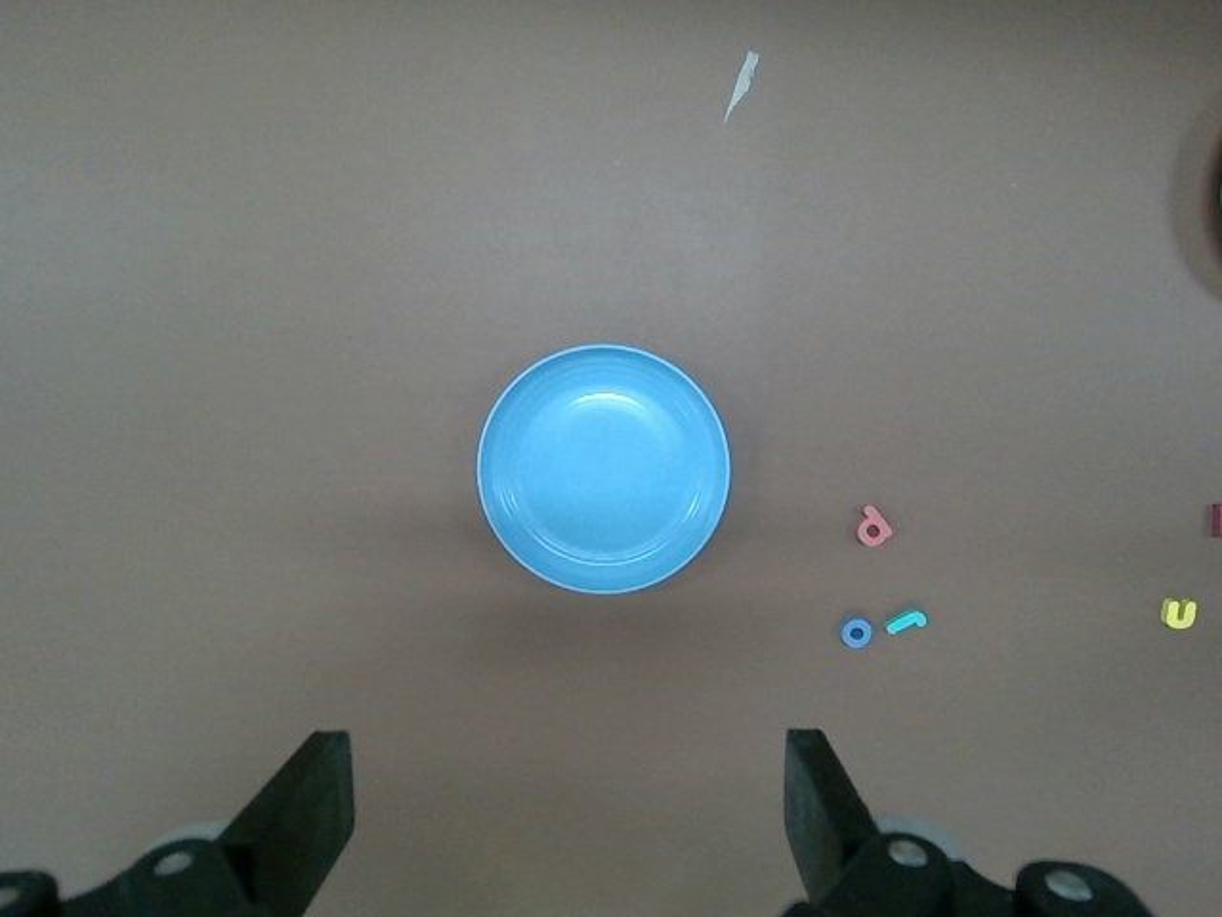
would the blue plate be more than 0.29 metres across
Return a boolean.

false

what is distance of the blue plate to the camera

0.600 metres

